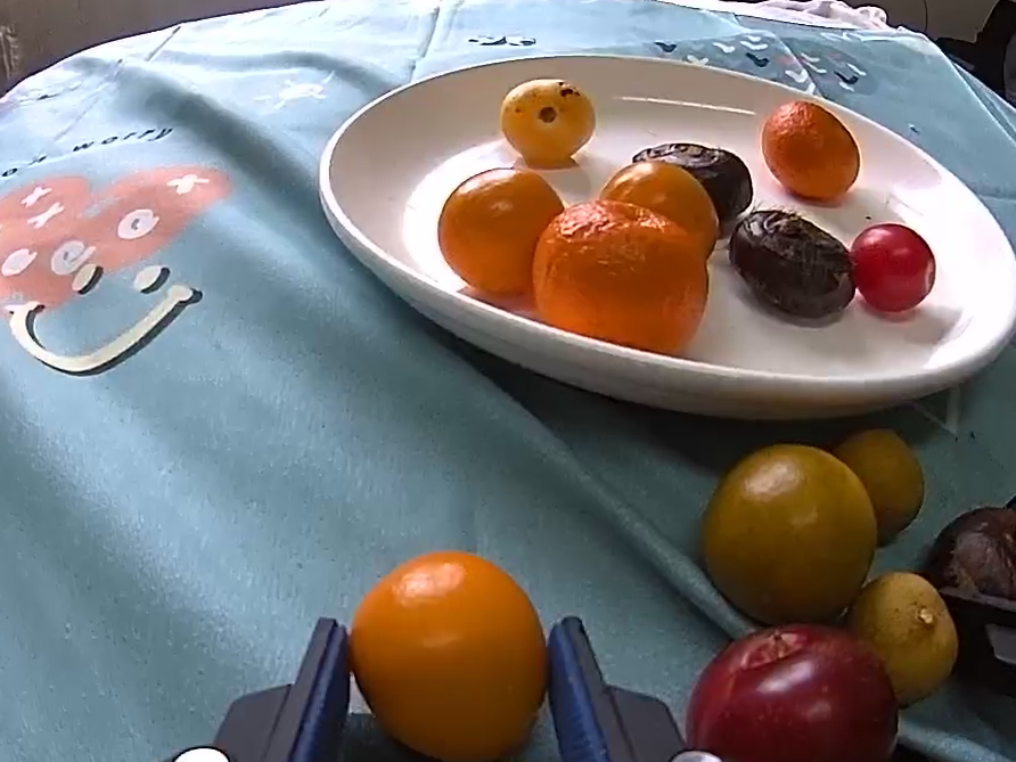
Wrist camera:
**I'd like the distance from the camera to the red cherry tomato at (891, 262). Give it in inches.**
approx. 7.3in

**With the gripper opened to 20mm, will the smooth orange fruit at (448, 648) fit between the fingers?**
no

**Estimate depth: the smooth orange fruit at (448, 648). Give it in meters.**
approx. 0.111m

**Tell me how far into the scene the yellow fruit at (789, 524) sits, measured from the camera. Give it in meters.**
approx. 0.123m

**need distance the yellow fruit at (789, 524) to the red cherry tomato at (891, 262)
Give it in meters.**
approx. 0.125m

